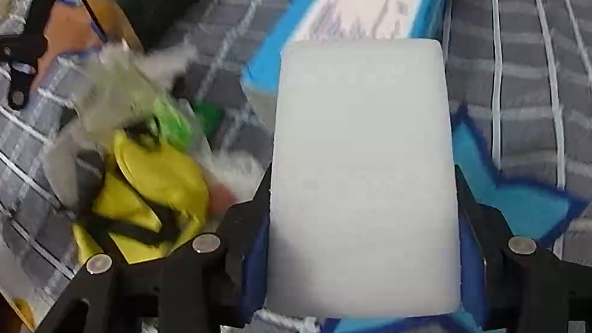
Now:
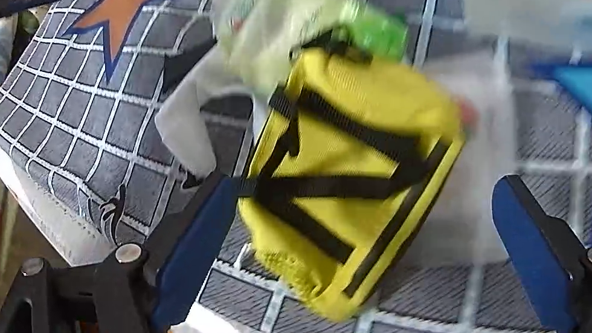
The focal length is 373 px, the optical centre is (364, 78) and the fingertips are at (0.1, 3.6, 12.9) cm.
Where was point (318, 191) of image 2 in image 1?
[120, 230]
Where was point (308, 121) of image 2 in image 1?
[119, 183]
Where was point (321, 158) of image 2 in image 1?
[126, 209]
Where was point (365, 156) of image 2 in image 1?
[149, 215]
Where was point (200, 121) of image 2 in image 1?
[72, 165]
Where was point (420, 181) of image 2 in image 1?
[173, 240]
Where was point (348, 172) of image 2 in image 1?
[138, 223]
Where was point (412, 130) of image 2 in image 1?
[166, 205]
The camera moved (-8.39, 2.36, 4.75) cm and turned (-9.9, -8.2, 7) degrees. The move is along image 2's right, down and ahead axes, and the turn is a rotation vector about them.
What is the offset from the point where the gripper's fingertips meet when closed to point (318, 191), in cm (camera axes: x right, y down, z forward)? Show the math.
In image 1: (120, 230)
Lens distortion: too large to triangulate
Depth by eye ~ 14.6 cm
Right of the camera ~ -1.9 cm
Down from the camera ~ 4.6 cm
From the fingertips = (right, down, depth) - fingertips = (-1.9, 4.6, 14.6) - (0.1, 3.6, 12.9) = (-2.0, 1.0, 1.7) cm
Between the fingers? maybe
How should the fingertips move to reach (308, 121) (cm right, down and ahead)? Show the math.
In image 1: (119, 183)
Lens distortion: too large to triangulate
Depth by eye ~ 14.2 cm
Right of the camera = (x - centre x) * depth / focal length = (308 - 364) * 14.2 / 373 = -2.1 cm
Down from the camera = (y - centre y) * depth / focal length = (121 - 78) * 14.2 / 373 = 1.6 cm
From the fingertips = (right, down, depth) - fingertips = (-2.1, 1.6, 14.2) - (0.1, 3.6, 12.9) = (-2.2, -2.0, 1.3) cm
Between the fingers? no
